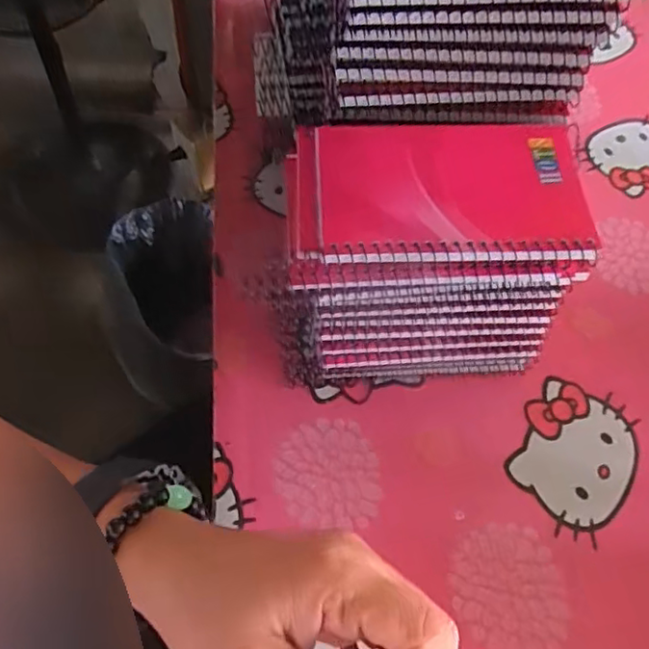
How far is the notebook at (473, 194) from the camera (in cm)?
30.3
